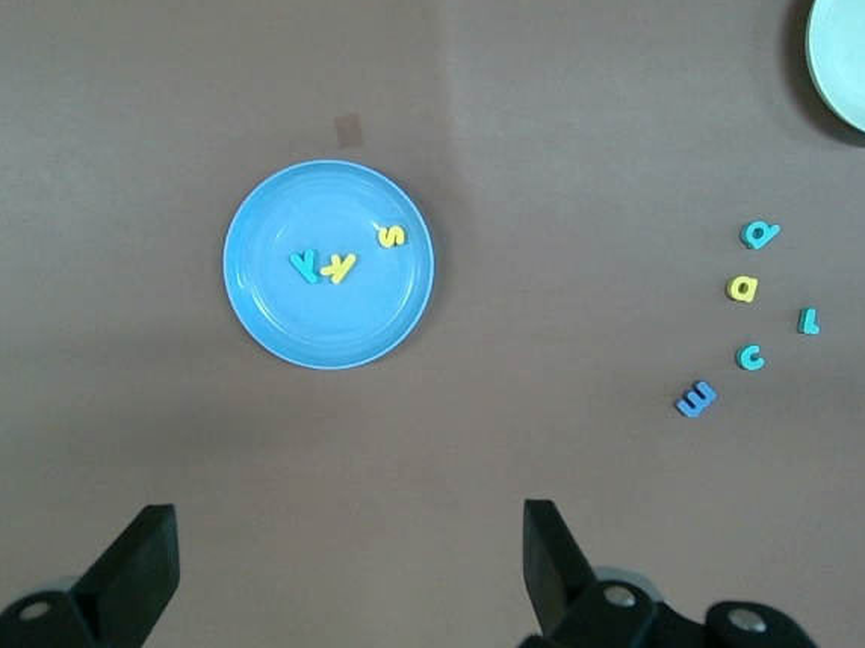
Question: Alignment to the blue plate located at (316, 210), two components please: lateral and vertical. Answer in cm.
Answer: The move is 6.1 cm left and 10.5 cm up.

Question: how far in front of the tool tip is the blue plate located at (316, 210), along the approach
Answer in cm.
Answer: I'd say 41.0 cm.

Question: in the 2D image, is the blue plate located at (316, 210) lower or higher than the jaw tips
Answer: The blue plate located at (316, 210) is higher in the 2D image.

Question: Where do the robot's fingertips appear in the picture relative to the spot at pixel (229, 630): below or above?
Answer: In the picture, the robot's fingertips are above the spot at pixel (229, 630).

